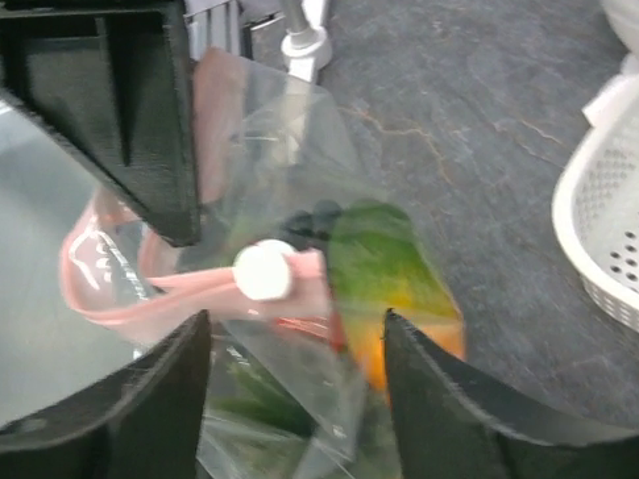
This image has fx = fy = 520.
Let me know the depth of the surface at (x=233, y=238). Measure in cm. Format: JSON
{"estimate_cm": 19.3}
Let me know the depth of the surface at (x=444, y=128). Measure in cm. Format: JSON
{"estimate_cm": 52.2}
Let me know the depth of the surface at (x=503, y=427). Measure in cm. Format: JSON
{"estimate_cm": 7.3}
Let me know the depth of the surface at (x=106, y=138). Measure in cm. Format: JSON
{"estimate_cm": 17.9}
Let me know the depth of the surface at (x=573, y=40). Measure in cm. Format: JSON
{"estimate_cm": 53.1}
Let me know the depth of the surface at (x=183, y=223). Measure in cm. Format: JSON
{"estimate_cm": 18.6}
